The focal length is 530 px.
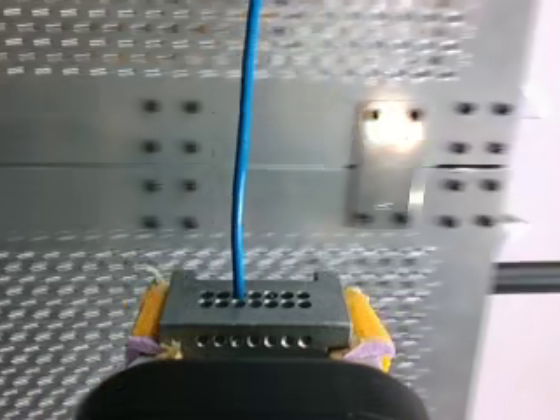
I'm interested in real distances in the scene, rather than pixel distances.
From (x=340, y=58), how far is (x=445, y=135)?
10.4cm

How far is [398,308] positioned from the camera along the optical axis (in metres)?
0.455

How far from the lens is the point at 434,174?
43.2cm

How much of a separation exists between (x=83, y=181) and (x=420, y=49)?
0.905ft

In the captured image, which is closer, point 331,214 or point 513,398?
point 331,214

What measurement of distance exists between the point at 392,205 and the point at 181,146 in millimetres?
175

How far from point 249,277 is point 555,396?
32.6cm

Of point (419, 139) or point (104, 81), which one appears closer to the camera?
point (104, 81)

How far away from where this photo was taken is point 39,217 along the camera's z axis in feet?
1.321

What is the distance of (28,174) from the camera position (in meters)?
0.395

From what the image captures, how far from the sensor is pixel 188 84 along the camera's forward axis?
0.394 metres

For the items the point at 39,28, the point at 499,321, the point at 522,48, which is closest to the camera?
the point at 39,28

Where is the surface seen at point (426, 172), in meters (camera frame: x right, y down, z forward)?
(0.116, -0.030, 0.430)

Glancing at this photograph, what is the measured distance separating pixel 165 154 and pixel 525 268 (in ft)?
1.121

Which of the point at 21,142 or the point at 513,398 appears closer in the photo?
the point at 21,142

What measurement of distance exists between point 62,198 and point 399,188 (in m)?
0.266

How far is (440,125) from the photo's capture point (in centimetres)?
42.3

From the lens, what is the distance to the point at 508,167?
0.436m

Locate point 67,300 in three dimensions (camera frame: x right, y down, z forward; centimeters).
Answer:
(-17.3, 7.4, 42.0)

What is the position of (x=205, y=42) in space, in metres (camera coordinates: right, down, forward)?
(-0.055, -0.123, 0.389)

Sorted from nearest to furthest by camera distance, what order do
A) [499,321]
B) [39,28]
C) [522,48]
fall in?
[39,28] < [522,48] < [499,321]

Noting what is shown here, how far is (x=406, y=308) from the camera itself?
17.96 inches

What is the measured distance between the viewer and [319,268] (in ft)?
1.441
